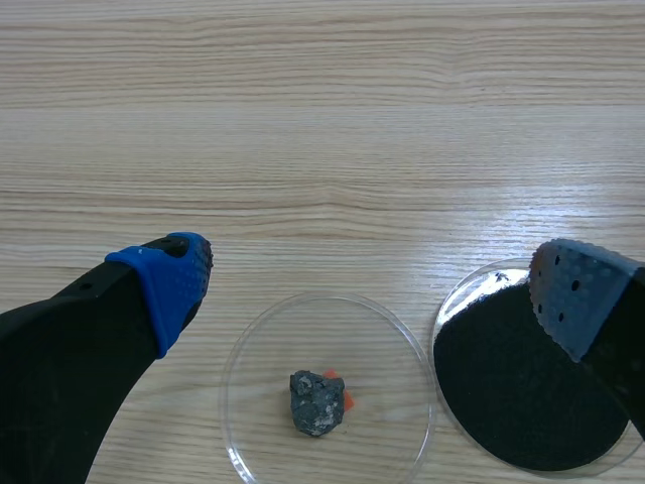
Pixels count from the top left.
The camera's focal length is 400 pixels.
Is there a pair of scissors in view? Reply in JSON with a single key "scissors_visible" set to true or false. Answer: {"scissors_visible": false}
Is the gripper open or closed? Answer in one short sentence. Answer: The gripper is open.
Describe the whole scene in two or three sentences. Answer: Two round, clear dishes sit on a light wood-grain surface. One holds a rough dark grey lump with a small orange-red piece partly behind it, and the other is filled with something black. Two dark gripper fingers, one with a blue tip and one with a grey-blue tip, reach in from the left and right.
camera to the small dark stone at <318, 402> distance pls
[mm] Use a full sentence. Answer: Seen from the camera, the small dark stone at <318, 402> lies at a depth of 159 mm.
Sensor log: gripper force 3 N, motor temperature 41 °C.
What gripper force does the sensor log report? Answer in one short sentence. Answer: The gripper force is 3 N.
